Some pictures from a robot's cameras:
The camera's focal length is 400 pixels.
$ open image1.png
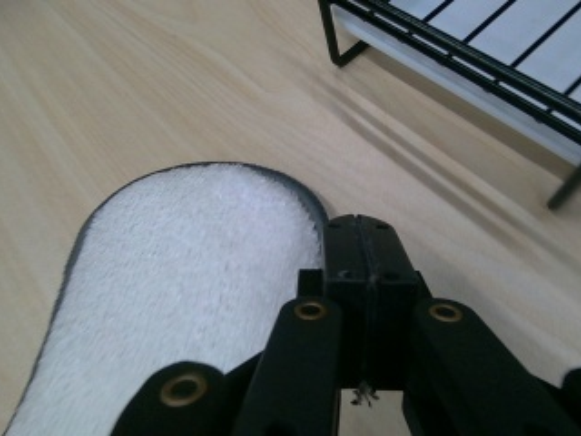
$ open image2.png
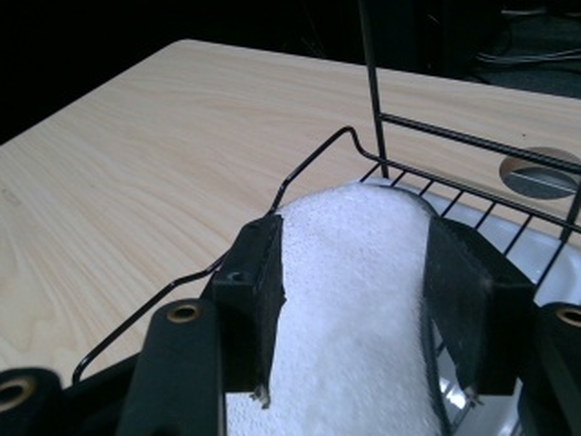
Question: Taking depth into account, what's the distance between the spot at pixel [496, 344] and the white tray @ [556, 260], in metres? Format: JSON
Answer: {"estimate_m": 0.143}

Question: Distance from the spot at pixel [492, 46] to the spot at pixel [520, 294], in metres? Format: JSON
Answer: {"estimate_m": 1.641}

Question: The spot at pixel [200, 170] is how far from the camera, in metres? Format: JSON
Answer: {"estimate_m": 0.338}

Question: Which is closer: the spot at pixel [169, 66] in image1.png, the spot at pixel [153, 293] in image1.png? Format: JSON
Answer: {"estimate": "spot at pixel [153, 293] in image1.png"}

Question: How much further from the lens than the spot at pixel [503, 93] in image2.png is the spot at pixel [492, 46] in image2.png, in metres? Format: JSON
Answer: {"estimate_m": 1.108}

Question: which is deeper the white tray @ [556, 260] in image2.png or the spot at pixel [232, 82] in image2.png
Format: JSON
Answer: {"estimate": "spot at pixel [232, 82] in image2.png"}

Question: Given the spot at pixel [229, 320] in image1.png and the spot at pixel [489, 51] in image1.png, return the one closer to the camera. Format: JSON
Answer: {"estimate": "spot at pixel [229, 320] in image1.png"}

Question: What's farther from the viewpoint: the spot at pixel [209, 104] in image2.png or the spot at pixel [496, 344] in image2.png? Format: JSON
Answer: {"estimate": "spot at pixel [209, 104] in image2.png"}

